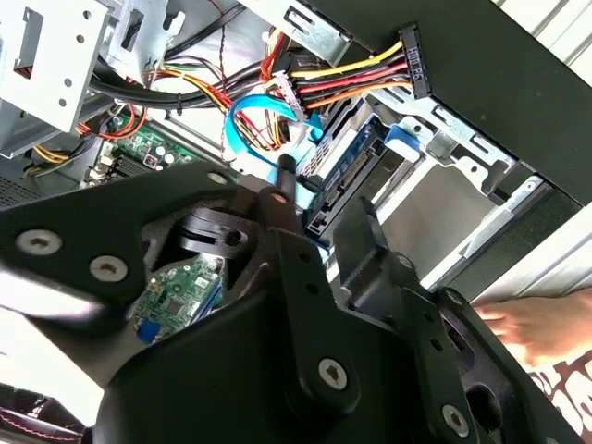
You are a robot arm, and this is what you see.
more distant of the black power connector at (413, 61) / the point at (96, 266):
black power connector at (413, 61)
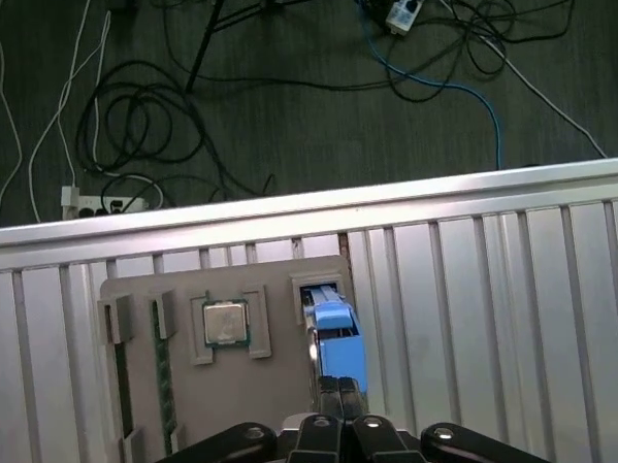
more distant of the disk at (331, 323) / the grey holder plate at (230, 394):
grey holder plate
